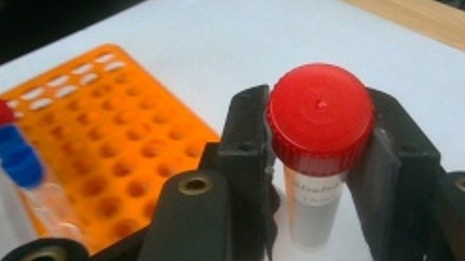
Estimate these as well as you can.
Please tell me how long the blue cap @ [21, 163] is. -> Probably 2.2cm.
